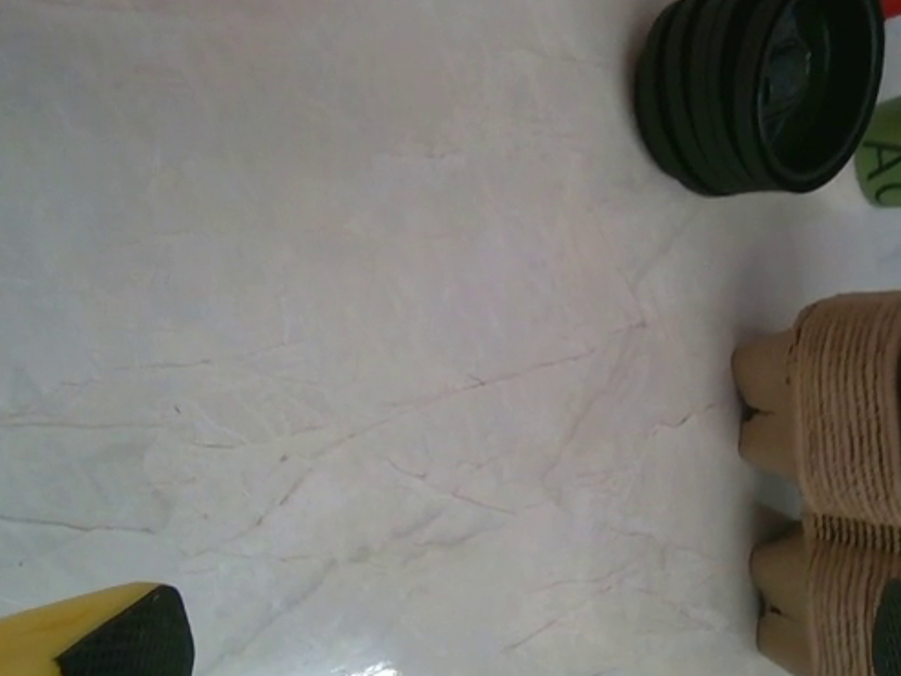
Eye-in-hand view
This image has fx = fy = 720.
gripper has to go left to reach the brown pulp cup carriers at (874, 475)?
No.
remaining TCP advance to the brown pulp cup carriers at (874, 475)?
Looking down the gripper's axis, the fingertips are behind the brown pulp cup carriers at (874, 475) by 7.1 in.
